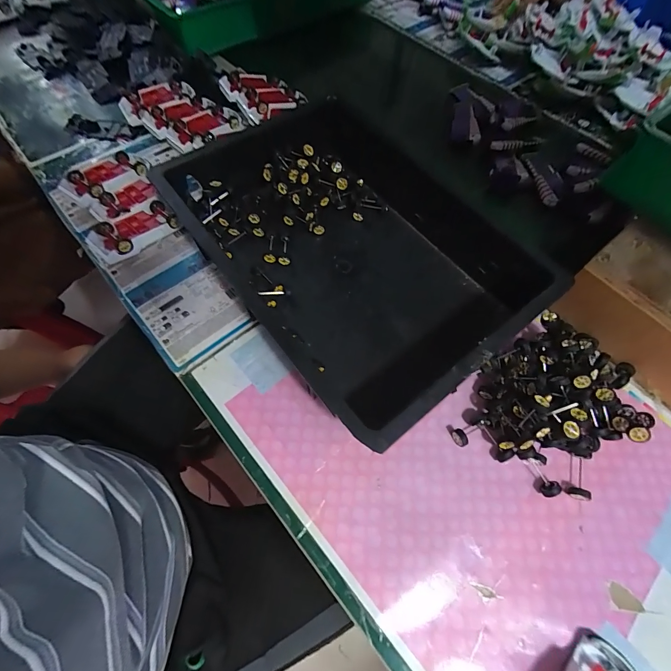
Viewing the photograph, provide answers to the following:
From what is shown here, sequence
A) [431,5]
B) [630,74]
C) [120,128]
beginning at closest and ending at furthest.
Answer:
[120,128] → [630,74] → [431,5]

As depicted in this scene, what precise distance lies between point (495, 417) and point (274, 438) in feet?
0.837

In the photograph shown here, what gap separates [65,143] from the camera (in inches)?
23.08

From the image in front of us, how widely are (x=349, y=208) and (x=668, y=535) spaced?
1.791 ft

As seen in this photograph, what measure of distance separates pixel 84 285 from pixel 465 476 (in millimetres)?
1411

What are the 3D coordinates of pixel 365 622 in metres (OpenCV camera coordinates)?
(0.027, 0.266, 0.311)

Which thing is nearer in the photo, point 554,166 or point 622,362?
point 622,362

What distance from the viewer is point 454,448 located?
1.266ft

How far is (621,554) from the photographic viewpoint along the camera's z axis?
34.3cm

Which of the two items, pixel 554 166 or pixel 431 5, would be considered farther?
pixel 431 5

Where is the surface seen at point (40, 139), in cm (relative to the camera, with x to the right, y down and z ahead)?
(-51.5, -34.3, 58.7)

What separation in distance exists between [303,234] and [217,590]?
1.545 feet

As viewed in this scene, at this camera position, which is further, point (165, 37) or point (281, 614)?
point (165, 37)

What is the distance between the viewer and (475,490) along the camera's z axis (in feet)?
1.201

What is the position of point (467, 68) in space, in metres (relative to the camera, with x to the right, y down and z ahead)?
(0.288, -0.581, 0.731)

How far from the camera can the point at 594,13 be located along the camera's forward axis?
0.701 metres

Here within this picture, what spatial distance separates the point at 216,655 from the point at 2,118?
0.884 metres

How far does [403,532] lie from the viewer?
1.133 feet

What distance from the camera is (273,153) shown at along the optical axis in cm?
49.2

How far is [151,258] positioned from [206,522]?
1.218ft

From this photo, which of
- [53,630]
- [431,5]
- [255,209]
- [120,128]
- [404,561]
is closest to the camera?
[53,630]

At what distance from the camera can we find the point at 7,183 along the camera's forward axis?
798 millimetres

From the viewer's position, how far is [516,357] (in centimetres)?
40.4
